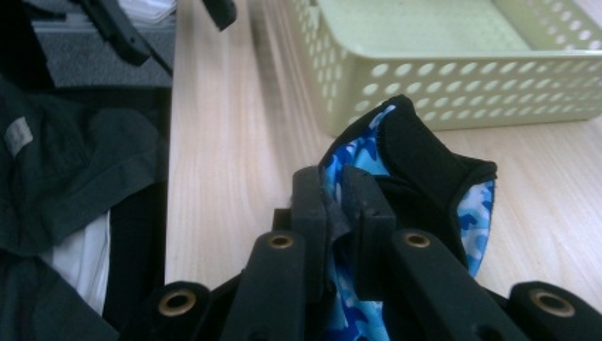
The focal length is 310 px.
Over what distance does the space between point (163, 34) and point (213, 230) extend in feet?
3.878

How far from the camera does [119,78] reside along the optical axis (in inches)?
40.17

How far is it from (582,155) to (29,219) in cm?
46.1

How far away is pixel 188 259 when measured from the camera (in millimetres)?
175

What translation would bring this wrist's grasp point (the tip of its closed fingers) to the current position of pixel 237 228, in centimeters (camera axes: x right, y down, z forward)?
(-4.7, 2.9, 7.6)

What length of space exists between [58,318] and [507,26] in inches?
19.97

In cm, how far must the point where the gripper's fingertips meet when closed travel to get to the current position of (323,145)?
11.9

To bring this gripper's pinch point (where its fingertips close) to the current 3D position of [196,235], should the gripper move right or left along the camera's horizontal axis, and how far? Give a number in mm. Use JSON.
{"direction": "left", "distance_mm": 70}

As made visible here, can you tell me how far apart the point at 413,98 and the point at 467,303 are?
0.567 feet

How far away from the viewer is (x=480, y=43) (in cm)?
32.5

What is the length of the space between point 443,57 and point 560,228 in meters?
0.159

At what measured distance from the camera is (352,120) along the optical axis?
0.213 metres

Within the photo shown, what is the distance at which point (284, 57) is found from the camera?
0.887 ft

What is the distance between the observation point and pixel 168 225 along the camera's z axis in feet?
0.600

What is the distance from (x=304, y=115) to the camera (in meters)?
0.240

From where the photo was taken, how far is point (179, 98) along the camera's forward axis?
0.232 metres

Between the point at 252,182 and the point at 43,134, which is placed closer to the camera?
the point at 252,182

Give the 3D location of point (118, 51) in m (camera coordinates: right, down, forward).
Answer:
(-0.108, -0.071, 0.182)

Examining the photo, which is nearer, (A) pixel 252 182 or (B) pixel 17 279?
(A) pixel 252 182

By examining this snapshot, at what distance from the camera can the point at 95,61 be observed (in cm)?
104.2

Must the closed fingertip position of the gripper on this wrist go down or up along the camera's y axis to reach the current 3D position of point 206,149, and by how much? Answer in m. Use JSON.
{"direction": "up", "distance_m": 0.021}

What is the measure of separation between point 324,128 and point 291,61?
0.075 metres

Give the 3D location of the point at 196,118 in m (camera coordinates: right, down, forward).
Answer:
(-0.076, -0.038, 0.225)

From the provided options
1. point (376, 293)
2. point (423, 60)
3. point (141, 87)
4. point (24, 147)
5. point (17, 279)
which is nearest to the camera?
point (376, 293)

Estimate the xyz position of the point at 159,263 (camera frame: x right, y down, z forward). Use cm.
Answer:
(-11.8, 7.8, 25.8)

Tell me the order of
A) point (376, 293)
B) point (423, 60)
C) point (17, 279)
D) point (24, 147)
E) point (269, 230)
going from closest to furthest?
point (376, 293) < point (423, 60) < point (269, 230) < point (17, 279) < point (24, 147)

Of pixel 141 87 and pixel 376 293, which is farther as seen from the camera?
pixel 141 87
